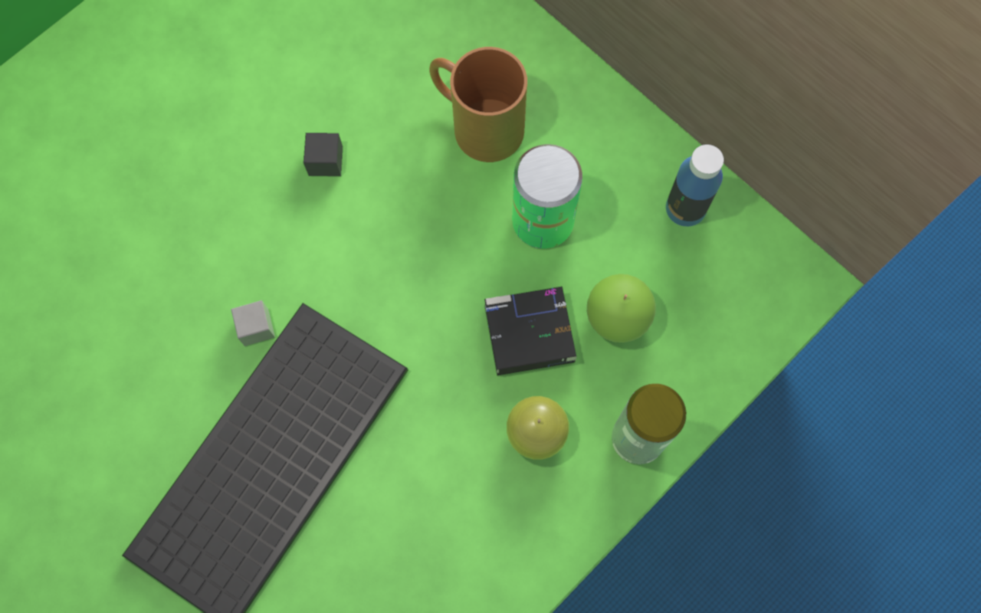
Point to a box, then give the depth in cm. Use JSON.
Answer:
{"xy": [529, 331], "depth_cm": 106.1}

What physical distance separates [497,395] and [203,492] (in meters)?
0.303

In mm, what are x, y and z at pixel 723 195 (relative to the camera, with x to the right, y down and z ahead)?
(249, -119, 1133)

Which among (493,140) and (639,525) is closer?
(493,140)

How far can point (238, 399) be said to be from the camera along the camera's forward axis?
3.466 feet

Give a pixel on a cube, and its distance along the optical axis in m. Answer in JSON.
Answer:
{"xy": [253, 322], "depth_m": 1.061}

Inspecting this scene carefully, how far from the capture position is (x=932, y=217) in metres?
1.272

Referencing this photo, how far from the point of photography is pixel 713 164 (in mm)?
1012

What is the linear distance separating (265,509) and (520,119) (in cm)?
46.7

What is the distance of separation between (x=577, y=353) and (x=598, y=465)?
0.116 metres

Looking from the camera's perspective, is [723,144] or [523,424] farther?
[723,144]

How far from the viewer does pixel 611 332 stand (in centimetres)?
104.2

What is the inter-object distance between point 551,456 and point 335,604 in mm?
251

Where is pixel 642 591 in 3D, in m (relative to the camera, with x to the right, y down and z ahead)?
(0.271, 0.506, 1.879)

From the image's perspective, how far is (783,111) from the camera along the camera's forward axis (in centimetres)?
135.0

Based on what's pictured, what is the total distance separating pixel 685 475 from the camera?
1939 millimetres

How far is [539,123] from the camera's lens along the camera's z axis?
115.9cm

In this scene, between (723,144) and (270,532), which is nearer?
(270,532)

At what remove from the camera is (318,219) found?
1.128 metres
